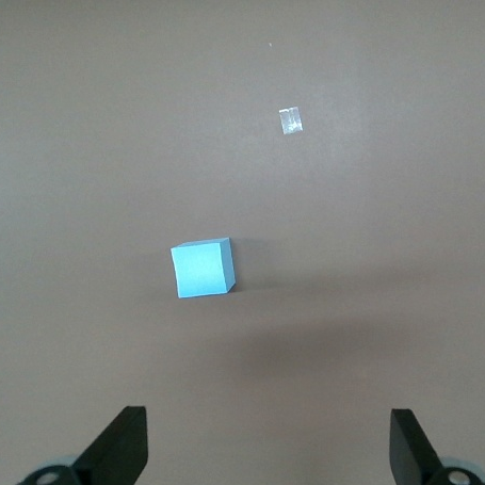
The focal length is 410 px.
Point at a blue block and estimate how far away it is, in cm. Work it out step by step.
Position in the image: (204, 265)
Opposite edges: (199, 241), (207, 294)
Apparent span = √((207 - 199)² + (294 - 241)²) = 54 px
Actual span ≈ 6.4 cm
Depth = focal length × actual span / apparent span = 410 × 6.4 / 54 = 48.6 cm
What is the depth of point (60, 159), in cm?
53.3
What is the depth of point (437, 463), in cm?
11.6
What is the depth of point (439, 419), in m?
0.585
